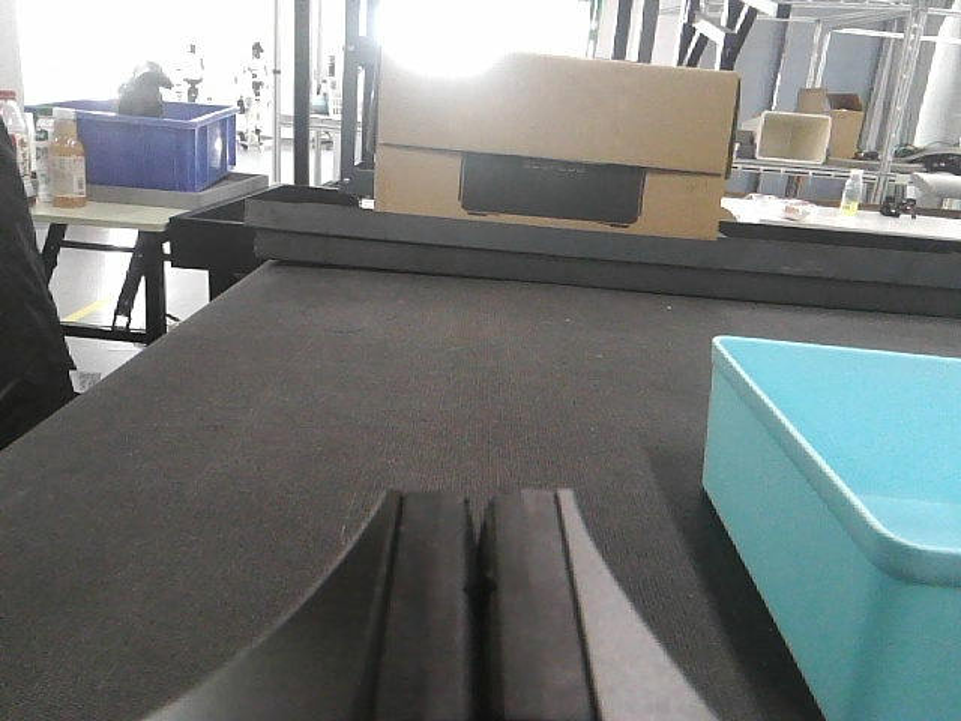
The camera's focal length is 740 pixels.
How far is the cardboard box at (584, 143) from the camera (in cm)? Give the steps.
True size ~ 45.7 cm
Edge pixels: (379, 127), (731, 156)
Size in the image = sqrt((731 - 379)**2 + (156 - 127)**2) = 353 px
Distance from the camera = focal length * true size / size in the image = 740 * 45.7 / 353 = 95.8 cm
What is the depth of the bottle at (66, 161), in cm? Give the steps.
True size ~ 17.9 cm
Edge pixels: (65, 108), (68, 206)
Size in the image = sqrt((68 - 65)**2 + (206 - 108)**2) = 98 px
Distance from the camera = focal length * true size / size in the image = 740 * 17.9 / 98 = 135.2 cm
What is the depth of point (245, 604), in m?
0.345
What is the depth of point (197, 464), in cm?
46.5
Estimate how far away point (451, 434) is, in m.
0.529
